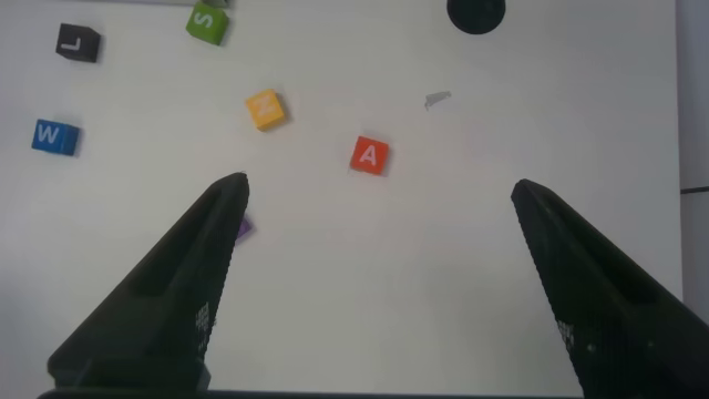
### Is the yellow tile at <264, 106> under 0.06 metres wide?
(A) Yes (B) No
(A)

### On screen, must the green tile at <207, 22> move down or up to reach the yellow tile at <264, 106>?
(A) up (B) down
(B)

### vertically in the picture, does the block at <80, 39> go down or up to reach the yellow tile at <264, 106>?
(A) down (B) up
(A)

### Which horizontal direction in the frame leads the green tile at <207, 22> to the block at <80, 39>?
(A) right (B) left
(B)

